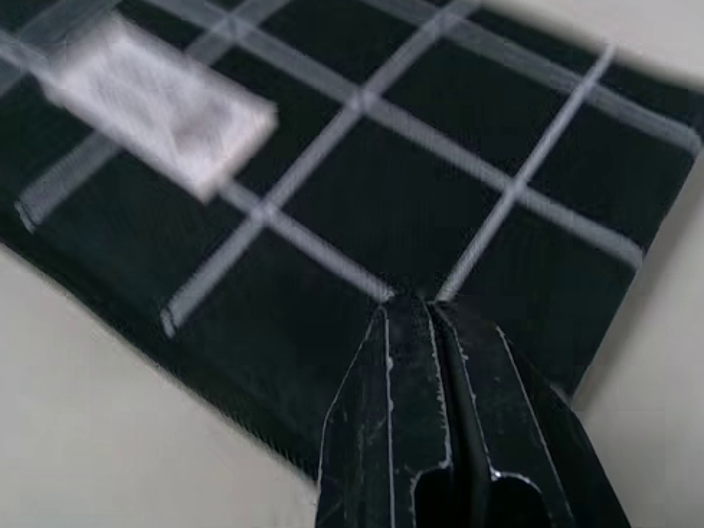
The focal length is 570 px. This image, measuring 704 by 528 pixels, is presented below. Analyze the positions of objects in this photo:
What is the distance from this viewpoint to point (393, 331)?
3.10 inches

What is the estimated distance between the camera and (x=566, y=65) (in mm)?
138

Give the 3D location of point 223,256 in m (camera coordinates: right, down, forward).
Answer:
(-0.025, -0.001, 0.114)

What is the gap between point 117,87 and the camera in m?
0.14

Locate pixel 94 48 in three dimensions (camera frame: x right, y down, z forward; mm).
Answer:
(-63, -53, 141)

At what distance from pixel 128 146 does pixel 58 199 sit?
0.02 metres

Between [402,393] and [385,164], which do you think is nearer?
[402,393]

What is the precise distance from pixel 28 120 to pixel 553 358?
0.12 metres

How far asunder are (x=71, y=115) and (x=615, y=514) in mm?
131

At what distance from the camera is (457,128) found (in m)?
0.13

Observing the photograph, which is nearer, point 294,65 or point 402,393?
point 402,393

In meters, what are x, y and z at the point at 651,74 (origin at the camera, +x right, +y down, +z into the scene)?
(0.075, -0.047, 0.136)

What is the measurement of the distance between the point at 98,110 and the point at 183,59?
23 millimetres

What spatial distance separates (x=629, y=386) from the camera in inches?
4.64

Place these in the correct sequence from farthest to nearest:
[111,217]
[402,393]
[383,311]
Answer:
[111,217] → [383,311] → [402,393]

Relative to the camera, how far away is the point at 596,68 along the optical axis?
13.7 centimetres

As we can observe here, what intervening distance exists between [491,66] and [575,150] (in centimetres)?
3.1

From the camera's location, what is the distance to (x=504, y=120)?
12.9 cm

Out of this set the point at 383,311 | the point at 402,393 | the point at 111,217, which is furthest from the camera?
the point at 111,217

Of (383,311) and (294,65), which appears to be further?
(294,65)

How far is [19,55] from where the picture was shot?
0.462 feet

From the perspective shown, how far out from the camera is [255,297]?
0.11m

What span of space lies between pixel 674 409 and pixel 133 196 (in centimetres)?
12.1
